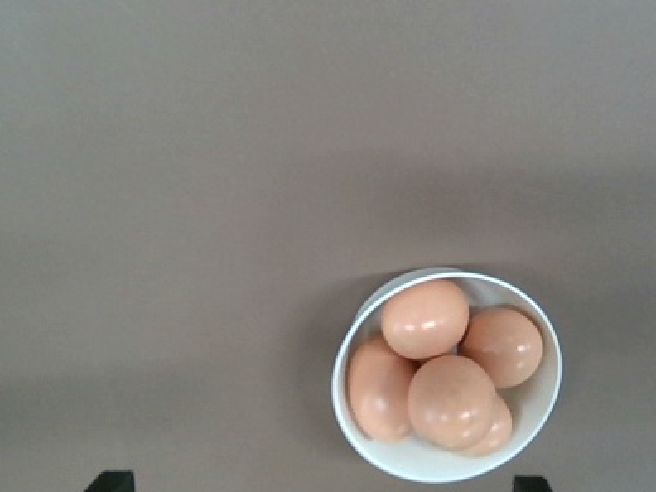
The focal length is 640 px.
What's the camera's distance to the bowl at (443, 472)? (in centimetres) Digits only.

34.0

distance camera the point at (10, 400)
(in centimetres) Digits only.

36.3

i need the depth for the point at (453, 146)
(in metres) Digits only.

0.332

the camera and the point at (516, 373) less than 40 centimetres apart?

yes

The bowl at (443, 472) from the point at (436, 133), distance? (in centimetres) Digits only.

18.1

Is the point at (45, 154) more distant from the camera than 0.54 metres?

no

